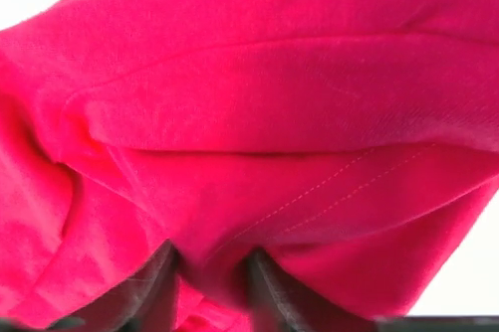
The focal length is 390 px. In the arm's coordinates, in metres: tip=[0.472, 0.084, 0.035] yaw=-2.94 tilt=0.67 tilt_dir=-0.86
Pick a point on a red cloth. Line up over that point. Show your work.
Red cloth: pixel (328, 111)
Where the gripper would land: (211, 249)
Error right in the image ≈ 0.040 m
Error up in the image ≈ 0.052 m
Image right, in the arm's axes = (cos(yaw), sin(yaw)) = (cos(-2.94), sin(-2.94)) = (-0.980, -0.200)
Image up, in the arm's axes = (-sin(yaw), cos(yaw)) = (0.200, -0.980)
Move = error right * image right + error up * image up = 0.040 * (-0.980, -0.200) + 0.052 * (0.200, -0.980) = (-0.029, -0.059) m
Goal = tip + move = (0.472, 0.084) + (-0.029, -0.059) = (0.443, 0.025) m
Distance to move = sqrt((-0.029)^2 + (-0.059)^2) = 0.066 m
Already lined up (within 0.02 m)? 0.066 >= 0.02, so no
